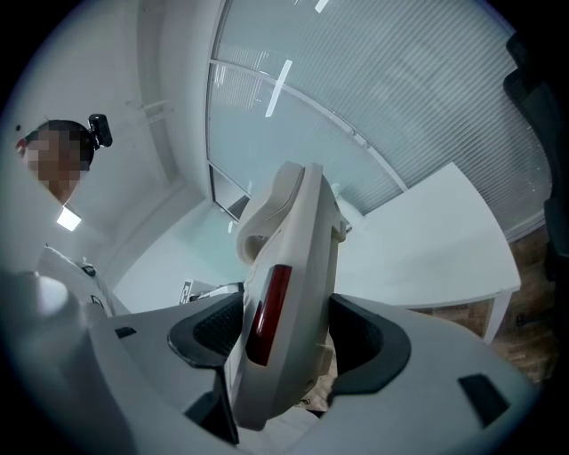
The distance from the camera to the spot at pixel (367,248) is 564 millimeters.
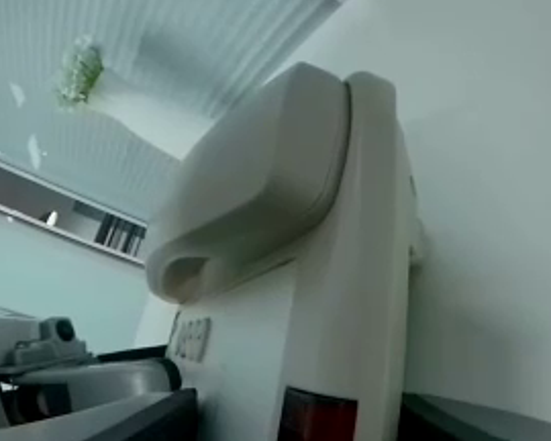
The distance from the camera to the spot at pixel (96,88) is 432 millimeters.
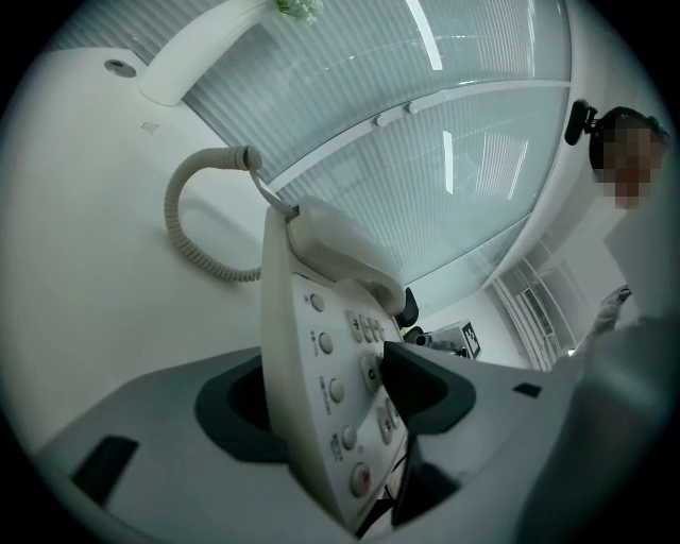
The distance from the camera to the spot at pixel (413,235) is 743 millimeters.
